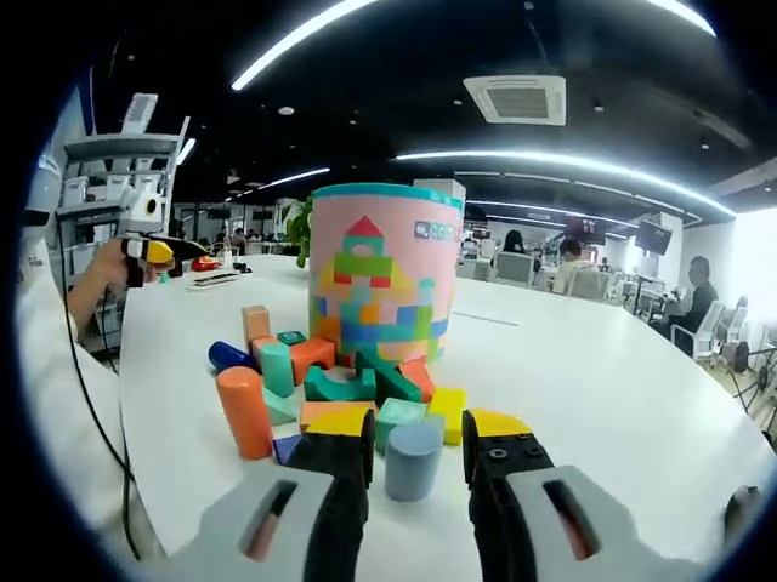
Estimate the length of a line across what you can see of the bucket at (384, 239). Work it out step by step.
Physical span ≈ 16.9 cm
Edge pixels: (310, 272), (454, 277)
Span in pixels = √((454 - 310)² + (277 - 272)²) = 144 px
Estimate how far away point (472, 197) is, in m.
5.618
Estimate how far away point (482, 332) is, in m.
0.429
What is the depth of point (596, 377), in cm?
26.2
